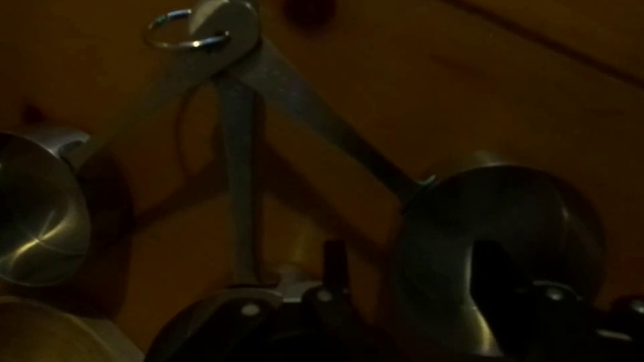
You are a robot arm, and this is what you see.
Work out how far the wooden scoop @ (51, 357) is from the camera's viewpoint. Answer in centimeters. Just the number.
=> 23
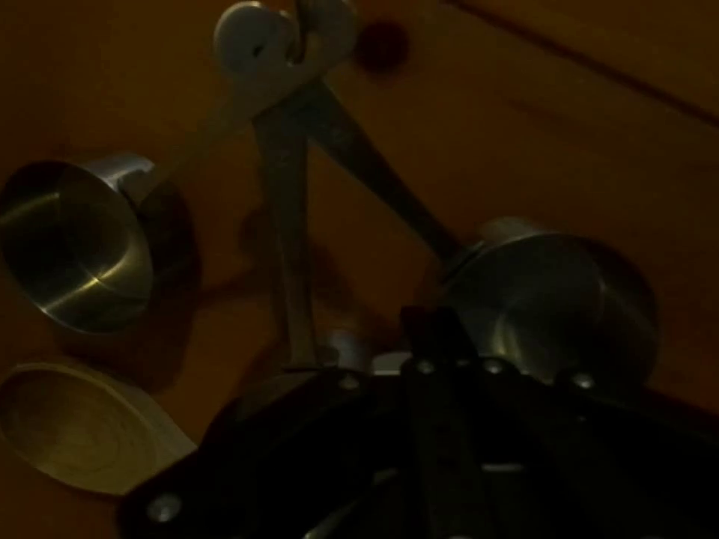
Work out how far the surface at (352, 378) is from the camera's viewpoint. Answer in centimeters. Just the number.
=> 12
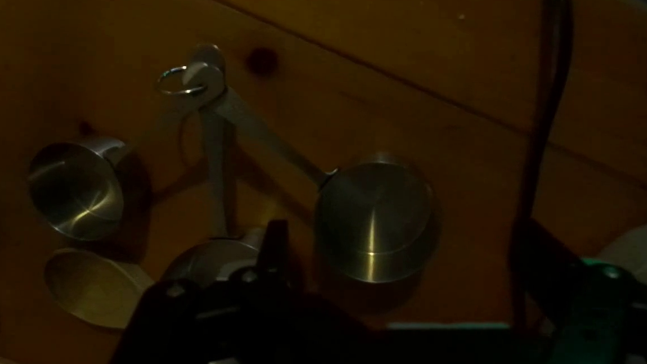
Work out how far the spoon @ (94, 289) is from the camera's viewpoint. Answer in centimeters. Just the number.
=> 29
